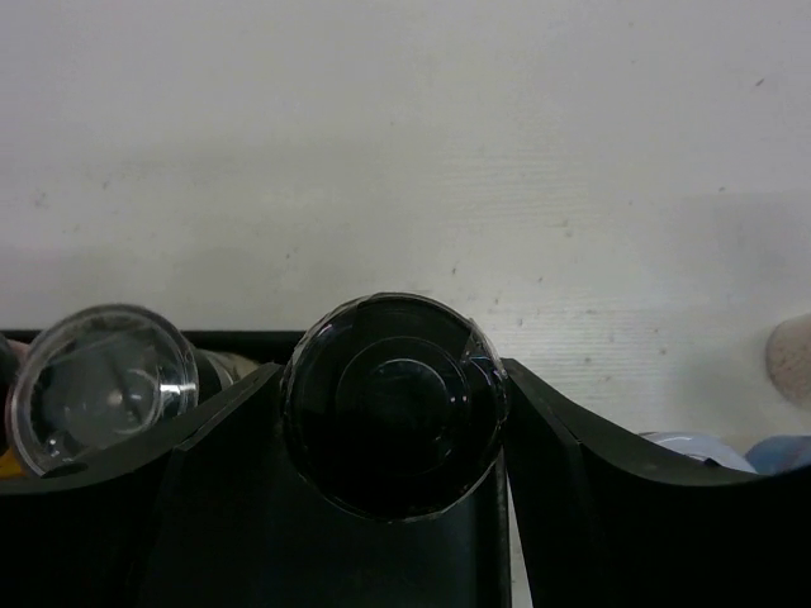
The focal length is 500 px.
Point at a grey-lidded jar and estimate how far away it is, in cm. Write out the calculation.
Pixel: (108, 386)
Opposite edges: (8, 423), (183, 336)
Apparent span = sqrt((183 - 8)^2 + (423 - 336)^2) = 195 px
Real span: about 6.1 cm
Distance from the camera = focal length * real span / apparent span = 500 * 6.1 / 195 = 15.6 cm
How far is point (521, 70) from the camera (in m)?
0.346
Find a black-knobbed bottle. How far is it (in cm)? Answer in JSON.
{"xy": [394, 403], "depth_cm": 12.0}
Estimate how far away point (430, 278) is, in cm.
30.6
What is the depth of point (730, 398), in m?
0.285
